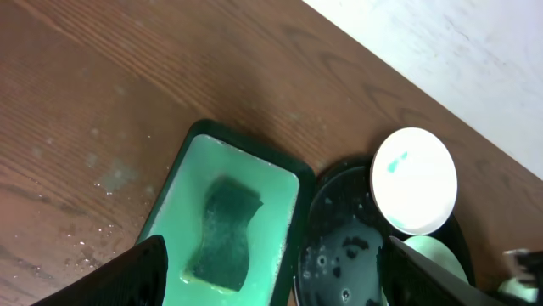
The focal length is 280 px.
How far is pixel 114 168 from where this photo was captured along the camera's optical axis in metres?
0.333

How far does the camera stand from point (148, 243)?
84mm

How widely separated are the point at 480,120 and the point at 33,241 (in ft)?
2.700

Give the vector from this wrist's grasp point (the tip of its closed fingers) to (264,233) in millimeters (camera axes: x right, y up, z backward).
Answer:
(-11, -74, -277)

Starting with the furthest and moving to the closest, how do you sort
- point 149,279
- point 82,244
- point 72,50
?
point 72,50
point 82,244
point 149,279

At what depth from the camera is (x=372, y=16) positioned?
1.750 ft

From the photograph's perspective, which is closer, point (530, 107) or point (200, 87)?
point (200, 87)

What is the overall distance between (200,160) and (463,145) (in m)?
0.589

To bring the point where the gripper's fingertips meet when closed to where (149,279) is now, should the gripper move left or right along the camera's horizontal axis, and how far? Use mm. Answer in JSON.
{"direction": "left", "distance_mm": 36}

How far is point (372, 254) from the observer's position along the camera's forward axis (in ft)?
1.420

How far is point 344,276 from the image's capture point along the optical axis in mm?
402

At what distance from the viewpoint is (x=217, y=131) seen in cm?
38.7

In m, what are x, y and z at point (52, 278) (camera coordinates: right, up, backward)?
(-0.226, -0.127, -0.279)

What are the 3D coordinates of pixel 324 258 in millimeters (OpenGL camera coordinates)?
(74, -152, -398)

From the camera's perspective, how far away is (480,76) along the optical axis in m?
0.548

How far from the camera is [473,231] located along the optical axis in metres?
0.544

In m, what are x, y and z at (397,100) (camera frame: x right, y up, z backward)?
(0.263, 0.112, -0.580)

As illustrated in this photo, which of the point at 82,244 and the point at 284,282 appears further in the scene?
the point at 284,282

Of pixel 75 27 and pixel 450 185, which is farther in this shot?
pixel 450 185

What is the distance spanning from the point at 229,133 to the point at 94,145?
0.167 metres

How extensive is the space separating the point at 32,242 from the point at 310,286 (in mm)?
326

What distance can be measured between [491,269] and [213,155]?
573 millimetres

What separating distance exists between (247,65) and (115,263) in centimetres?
42.4

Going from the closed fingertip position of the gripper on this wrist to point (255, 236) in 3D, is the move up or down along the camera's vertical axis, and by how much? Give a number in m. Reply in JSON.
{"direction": "down", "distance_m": 0.076}

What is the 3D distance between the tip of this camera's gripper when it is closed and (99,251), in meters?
0.290

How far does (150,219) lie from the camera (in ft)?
1.077

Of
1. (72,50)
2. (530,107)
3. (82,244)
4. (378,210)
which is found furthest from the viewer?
(530,107)
